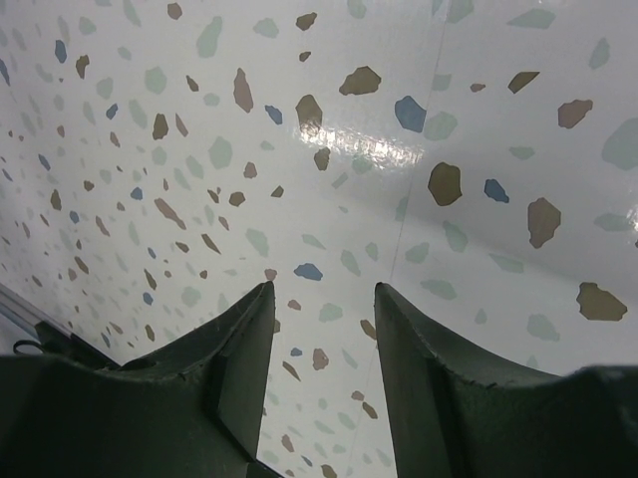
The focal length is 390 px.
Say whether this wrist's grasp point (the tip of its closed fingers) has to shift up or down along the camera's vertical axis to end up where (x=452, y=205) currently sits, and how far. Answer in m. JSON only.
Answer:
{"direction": "up", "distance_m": 0.035}

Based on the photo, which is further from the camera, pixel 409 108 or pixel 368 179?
pixel 368 179

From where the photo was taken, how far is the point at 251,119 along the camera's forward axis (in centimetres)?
20.3

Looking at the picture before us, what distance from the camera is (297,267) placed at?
0.232 meters

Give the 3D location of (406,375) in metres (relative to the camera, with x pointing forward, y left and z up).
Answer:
(0.093, -0.019, -0.031)

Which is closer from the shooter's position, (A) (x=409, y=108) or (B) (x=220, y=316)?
(B) (x=220, y=316)

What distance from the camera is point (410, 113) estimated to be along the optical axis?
161mm

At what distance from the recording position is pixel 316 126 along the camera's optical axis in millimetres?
186

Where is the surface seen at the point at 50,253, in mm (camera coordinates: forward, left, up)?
(408, 291, -9)

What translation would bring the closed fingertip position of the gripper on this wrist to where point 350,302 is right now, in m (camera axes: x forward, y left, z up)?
(0.073, -0.015, -0.014)

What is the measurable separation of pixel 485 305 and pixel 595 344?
45 millimetres

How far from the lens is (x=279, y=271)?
0.241 m

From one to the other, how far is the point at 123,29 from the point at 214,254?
143mm

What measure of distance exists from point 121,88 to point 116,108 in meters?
0.016

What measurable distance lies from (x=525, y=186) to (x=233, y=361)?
0.127m

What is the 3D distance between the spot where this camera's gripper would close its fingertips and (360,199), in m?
0.060

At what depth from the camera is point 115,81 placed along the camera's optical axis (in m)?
0.244

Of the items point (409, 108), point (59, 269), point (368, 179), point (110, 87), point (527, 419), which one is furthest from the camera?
point (59, 269)

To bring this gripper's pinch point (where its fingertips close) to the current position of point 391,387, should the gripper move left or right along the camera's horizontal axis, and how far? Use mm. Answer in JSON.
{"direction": "right", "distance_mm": 20}

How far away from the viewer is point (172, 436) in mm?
58

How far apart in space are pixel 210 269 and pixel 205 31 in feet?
0.492

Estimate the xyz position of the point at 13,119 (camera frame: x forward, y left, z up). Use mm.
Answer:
(328, 265, 107)

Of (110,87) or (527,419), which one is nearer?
(527,419)

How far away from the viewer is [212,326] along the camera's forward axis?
10.0cm

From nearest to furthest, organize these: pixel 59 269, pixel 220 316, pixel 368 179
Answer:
pixel 220 316, pixel 368 179, pixel 59 269

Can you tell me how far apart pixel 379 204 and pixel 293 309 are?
0.099m

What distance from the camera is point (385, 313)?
0.125 metres
